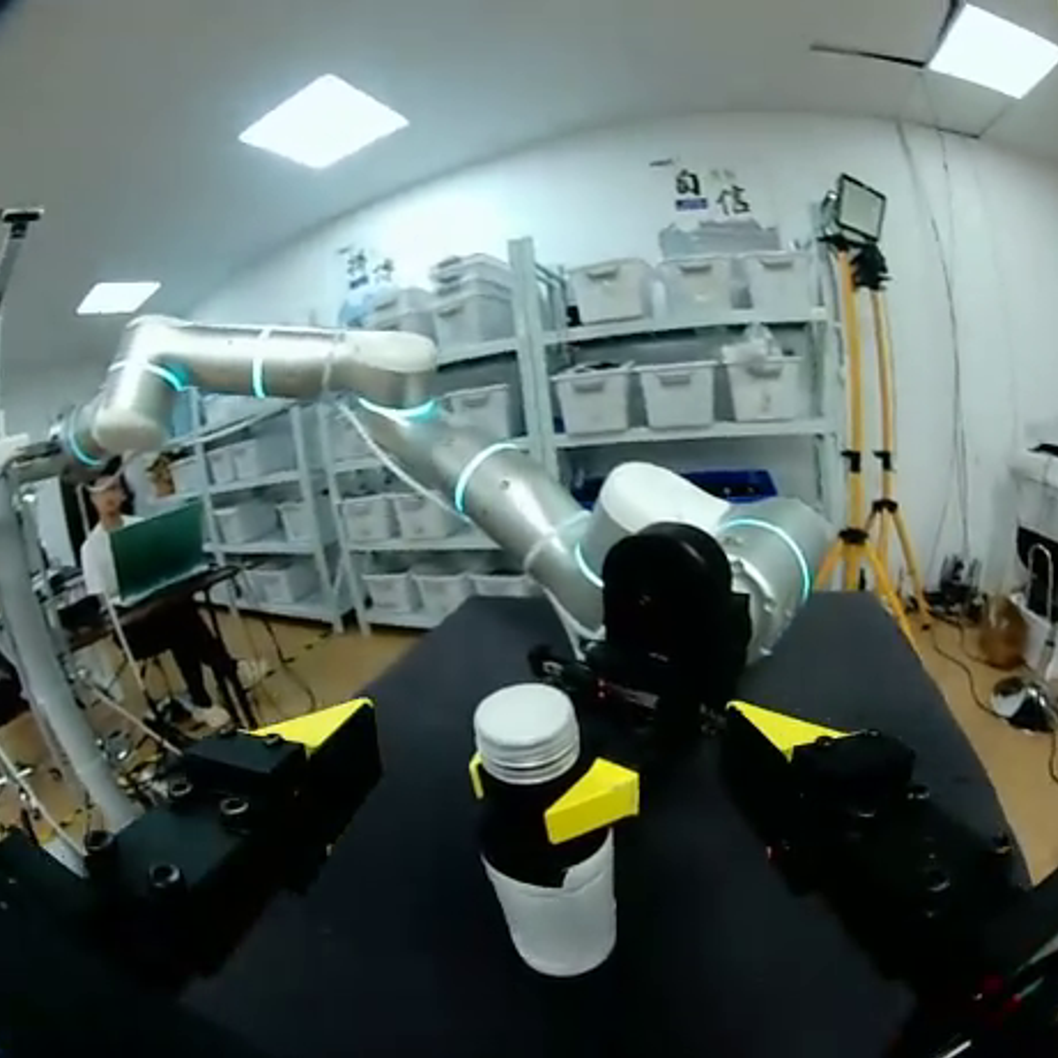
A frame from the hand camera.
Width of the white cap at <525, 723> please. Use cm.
3.9 cm
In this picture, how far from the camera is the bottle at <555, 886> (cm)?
17.5 cm
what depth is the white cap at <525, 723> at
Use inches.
6.9 in
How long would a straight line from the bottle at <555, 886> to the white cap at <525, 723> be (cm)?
8.4 cm
